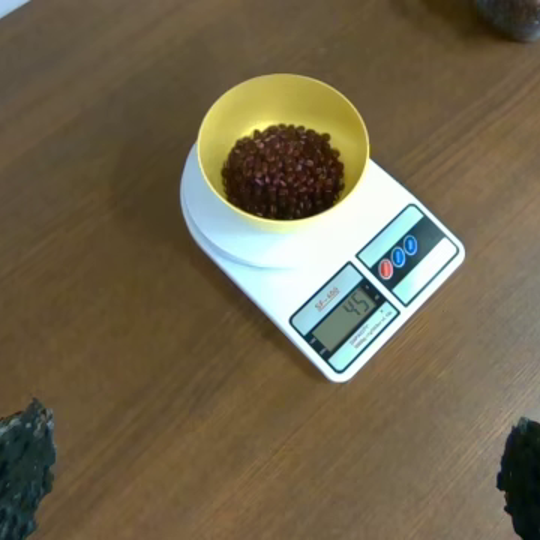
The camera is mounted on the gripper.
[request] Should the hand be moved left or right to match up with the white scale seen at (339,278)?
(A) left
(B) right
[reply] B
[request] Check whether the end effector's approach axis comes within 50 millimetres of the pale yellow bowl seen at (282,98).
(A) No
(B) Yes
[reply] B
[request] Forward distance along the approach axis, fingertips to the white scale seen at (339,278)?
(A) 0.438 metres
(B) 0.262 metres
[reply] B
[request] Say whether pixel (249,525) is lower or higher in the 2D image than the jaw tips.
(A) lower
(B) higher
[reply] A
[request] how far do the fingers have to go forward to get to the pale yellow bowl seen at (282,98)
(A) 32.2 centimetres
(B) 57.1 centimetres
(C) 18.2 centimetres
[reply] A
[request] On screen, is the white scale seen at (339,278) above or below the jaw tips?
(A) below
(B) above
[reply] B
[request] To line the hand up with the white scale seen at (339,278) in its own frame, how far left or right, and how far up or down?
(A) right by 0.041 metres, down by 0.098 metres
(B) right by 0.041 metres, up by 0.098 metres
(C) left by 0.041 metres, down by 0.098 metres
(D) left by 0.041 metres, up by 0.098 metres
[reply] A
